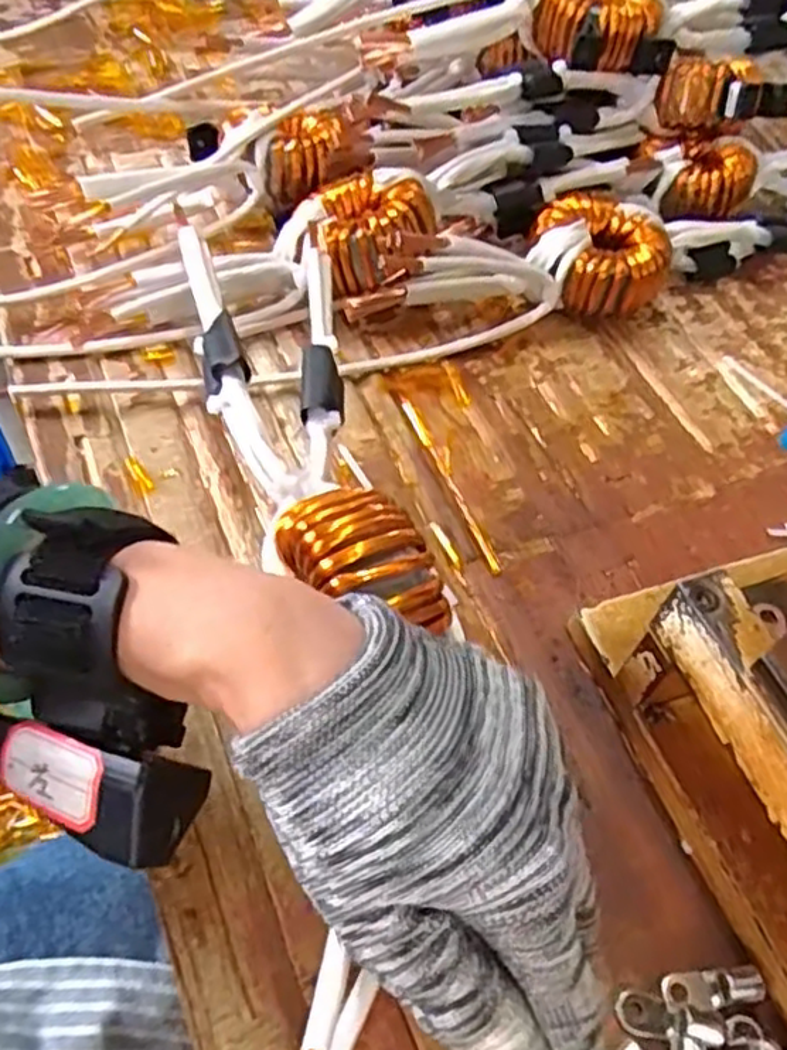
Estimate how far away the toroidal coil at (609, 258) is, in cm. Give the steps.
Endpoints: (532, 239), (670, 239)
True size ~ 8.2 cm
Size in pixels = 670 - 532 = 138 px
Focal length ~ 830 px
Depth = focal length * true size / size in pixels = 830 * 8.2 / 138 = 49.3 cm
